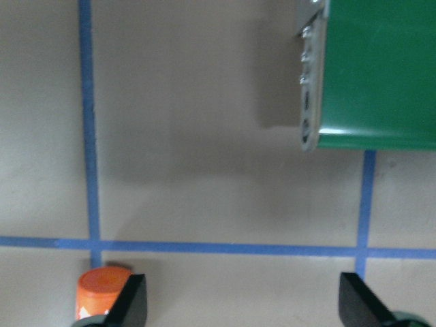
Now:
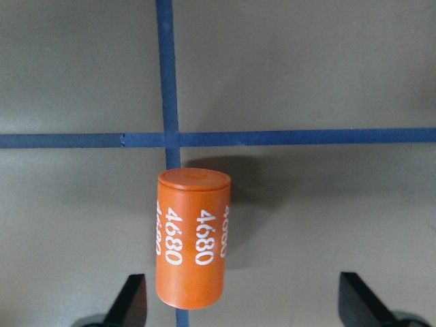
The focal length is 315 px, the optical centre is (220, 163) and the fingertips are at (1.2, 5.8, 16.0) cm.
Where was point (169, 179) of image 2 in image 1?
[85, 284]
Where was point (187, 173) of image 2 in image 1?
[102, 275]
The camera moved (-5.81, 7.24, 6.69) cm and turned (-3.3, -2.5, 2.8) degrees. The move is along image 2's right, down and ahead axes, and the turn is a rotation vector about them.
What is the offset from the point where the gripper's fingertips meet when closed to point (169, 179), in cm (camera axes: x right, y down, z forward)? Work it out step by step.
In image 1: (85, 284)
Lens distortion: small
Without the rotation = (85, 284) rotated by (3.3, 2.5, -2.8) degrees = (109, 268)
Disparity in y = 268 - 179 = 89 px
Pixels from centre = 268 - 163 = 105 px
Depth = (focal length · move down - pixels from centre · move ahead) / disparity = (315 · 7.24 - 105 · 6.69) / 89 = (2280.6 - 702.45) / 89 = 1578.15 / 89 = 17.7 cm
Right of the camera = (x - centre x) · depth / focal length = (169 - 220) · 17.7 / 315 = -2.9 cm
Down from the camera = (y - centre y) · depth / focal length = (179 - 163) · 17.7 / 315 = 0.9 cm
From the fingertips = (right, down, depth) - fingertips = (-2.9, 0.9, 17.7) - (1.2, 5.8, 16.0) = (-4.1, -4.9, 1.7) cm
Between the fingers? no
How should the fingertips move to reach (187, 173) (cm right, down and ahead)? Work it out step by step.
In image 1: (102, 275)
Lens distortion: small
Without the rotation = (102, 275) rotated by (3.3, 2.5, -2.8) degrees = (124, 259)
Disparity in y = 259 - 173 = 86 px
Pixels from centre = 259 - 163 = 96 px
Depth = (focal length · move down - pixels from centre · move ahead) / disparity = (315 · 7.24 - 96 · 6.69) / 86 = (2280.6 - 642.24) / 86 = 1638.36 / 86 = 19.1 cm
Right of the camera = (x - centre x) · depth / focal length = (187 - 220) · 19.1 / 315 = -2.0 cm
Down from the camera = (y - centre y) · depth / focal length = (173 - 163) · 19.1 / 315 = 0.6 cm
From the fingertips = (right, down, depth) - fingertips = (-2.0, 0.6, 19.1) - (1.2, 5.8, 16.0) = (-3.2, -5.2, 3.1) cm
Between the fingers? no
